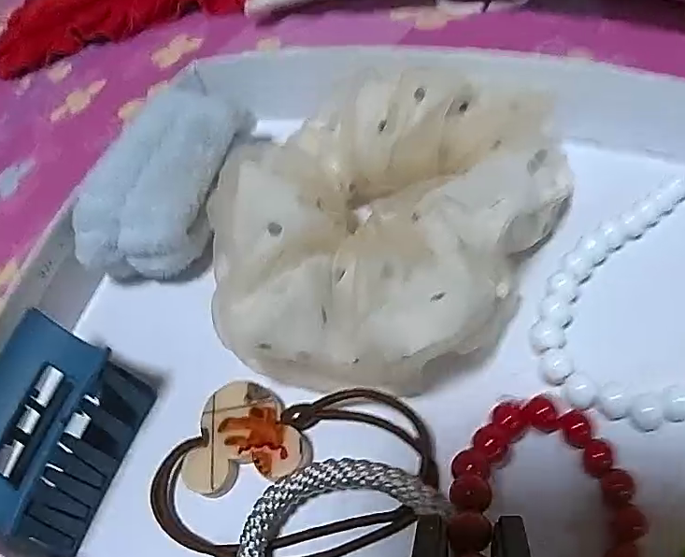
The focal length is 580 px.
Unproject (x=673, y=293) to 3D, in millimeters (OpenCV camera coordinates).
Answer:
(99, 2, 154)

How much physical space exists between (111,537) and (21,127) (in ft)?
1.051

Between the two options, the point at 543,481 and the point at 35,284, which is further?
the point at 35,284

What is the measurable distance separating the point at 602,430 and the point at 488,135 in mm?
96

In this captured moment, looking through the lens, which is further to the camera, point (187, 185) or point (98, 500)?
point (187, 185)

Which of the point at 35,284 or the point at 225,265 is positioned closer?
the point at 225,265

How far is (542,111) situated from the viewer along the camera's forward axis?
0.185 meters

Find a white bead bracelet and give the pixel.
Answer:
(656, 307)

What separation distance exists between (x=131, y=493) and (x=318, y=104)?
0.169 meters

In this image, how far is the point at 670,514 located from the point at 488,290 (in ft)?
0.244

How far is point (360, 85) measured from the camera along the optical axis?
0.652 ft

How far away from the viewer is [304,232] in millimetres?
159

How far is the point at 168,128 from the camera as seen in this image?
0.208m

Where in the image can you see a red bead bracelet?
(600, 464)

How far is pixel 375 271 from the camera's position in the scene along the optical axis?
0.491 ft

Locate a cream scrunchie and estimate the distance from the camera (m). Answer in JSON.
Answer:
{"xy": [378, 231], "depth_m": 0.158}

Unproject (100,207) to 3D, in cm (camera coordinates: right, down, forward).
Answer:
(-8.6, -2.8, 19.1)

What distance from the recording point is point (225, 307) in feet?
0.528

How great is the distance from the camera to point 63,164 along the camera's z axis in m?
0.298

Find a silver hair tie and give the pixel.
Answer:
(302,521)

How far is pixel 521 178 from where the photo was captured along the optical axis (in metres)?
0.161
